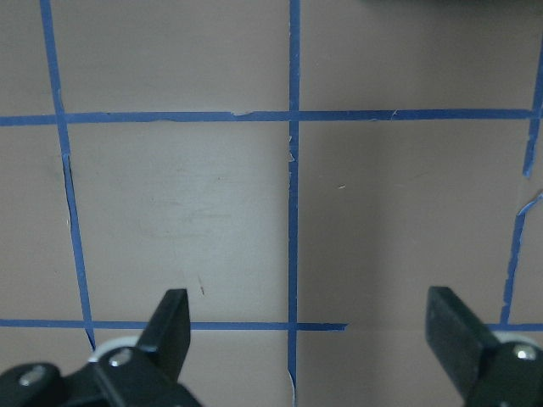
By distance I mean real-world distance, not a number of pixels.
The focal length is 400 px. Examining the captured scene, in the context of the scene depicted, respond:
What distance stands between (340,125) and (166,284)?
25.6cm

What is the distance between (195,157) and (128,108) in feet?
0.267

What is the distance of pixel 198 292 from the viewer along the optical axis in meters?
0.446

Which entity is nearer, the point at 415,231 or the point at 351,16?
the point at 351,16

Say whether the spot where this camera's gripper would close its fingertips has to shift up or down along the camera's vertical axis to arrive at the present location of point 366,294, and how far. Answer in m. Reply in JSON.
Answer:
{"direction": "down", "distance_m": 0.064}

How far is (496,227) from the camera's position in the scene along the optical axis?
0.418 m

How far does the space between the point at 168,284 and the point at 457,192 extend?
1.071 ft

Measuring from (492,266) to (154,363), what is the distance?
0.418 metres

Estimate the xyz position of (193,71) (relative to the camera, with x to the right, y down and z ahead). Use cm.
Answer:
(-8.3, -12.8, 38.8)

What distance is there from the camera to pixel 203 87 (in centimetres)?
39.1

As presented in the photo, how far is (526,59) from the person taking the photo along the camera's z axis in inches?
14.83

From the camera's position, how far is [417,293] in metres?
0.440

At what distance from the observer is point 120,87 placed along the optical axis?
0.394 meters

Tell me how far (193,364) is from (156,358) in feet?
1.300

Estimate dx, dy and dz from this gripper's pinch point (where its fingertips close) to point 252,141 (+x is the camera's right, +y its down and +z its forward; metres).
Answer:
(-0.038, -0.100, 0.244)

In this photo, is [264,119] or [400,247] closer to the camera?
[264,119]

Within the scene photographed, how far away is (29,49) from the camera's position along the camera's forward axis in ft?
1.270

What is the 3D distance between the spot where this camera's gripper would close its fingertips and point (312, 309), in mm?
302

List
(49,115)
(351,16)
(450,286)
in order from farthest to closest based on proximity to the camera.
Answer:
1. (450,286)
2. (49,115)
3. (351,16)

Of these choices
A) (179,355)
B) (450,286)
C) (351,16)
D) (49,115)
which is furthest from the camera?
(450,286)

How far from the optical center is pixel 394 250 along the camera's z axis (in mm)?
428

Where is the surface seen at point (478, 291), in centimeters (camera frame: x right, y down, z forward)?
(22.0, 9.8, 43.7)

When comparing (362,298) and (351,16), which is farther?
(362,298)

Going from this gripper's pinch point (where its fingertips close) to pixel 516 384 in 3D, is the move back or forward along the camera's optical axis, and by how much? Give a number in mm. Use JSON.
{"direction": "back", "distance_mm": 74}

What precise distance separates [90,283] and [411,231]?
360mm

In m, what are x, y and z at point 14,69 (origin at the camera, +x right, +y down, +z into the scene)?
(-0.262, -0.131, 0.392)

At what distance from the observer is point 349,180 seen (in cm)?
41.0
